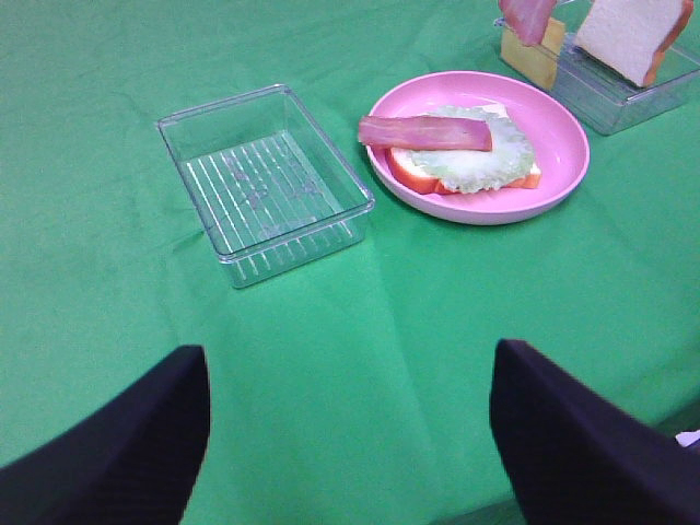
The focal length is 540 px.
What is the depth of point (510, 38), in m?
0.627
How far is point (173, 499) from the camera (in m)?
0.099
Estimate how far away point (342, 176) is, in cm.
47.2
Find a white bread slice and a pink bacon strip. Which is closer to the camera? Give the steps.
White bread slice: pixel (628, 33), depth ≈ 60.5 cm
Pink bacon strip: pixel (423, 131), depth ≈ 50.9 cm
Comparison: 50.9 < 60.5
Answer: pink bacon strip
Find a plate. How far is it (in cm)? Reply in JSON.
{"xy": [558, 137], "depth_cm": 53.8}
